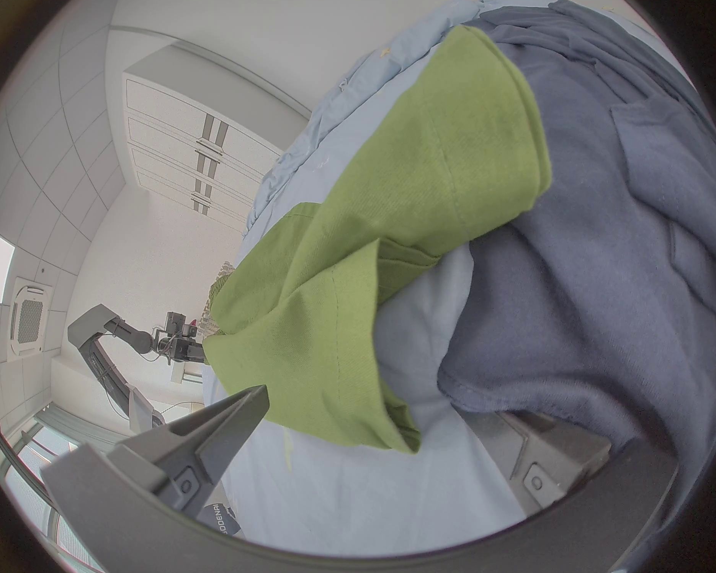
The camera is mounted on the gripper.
How much farther off is the point at (354,470) than the point at (532,303)?
[1] 2.1 cm
[2] 3.4 cm
2
How much farther off is the point at (216,164) than the point at (461,203)?
[1] 75.9 cm
[2] 118.7 cm
2
How much farther off is the point at (306,264) than the point at (513,221)?
[1] 25.3 cm
[2] 3.1 cm
[3] 6.3 cm
[4] 12.6 cm
2
For this image, determine the depth of the point at (436,444).
[1] 6.6 cm
[2] 11.6 cm
1
How far do you reckon the point at (461,203) is from the point at (306,264)?
[1] 7.4 cm
[2] 1.5 cm
[3] 4.4 cm
[4] 2.6 cm
1
